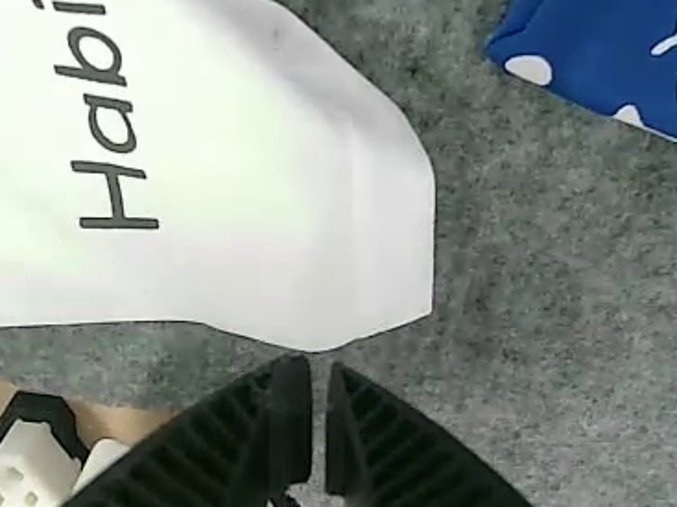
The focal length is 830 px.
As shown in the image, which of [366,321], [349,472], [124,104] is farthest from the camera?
[366,321]

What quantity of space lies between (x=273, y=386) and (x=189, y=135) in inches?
3.14

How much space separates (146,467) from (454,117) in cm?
11.6

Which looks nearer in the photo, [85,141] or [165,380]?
[85,141]

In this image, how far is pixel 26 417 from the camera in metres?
0.246

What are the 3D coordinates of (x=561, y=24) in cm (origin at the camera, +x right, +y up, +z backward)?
(4.5, 4.6, -16.5)

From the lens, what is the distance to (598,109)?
0.566 ft

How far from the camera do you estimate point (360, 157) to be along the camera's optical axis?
182 millimetres

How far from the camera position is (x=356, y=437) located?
0.375 ft

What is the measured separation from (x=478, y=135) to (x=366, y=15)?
3.8 centimetres

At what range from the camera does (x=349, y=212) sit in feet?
0.625

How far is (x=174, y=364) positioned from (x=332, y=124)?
0.286ft

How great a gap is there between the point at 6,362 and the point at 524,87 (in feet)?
0.520

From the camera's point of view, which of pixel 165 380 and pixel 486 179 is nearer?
pixel 486 179

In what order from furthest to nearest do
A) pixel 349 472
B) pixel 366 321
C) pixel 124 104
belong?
pixel 366 321
pixel 124 104
pixel 349 472

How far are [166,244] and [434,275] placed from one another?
67 millimetres

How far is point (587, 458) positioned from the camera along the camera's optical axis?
236 mm

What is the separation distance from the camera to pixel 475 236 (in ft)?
0.675

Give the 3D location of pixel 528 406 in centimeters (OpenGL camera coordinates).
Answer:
(5.3, -4.2, -22.9)

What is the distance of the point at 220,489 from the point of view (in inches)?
4.05

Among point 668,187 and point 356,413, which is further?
point 668,187

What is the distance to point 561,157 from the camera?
194mm

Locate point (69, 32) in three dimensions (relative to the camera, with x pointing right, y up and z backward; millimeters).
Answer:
(-57, 47, -180)
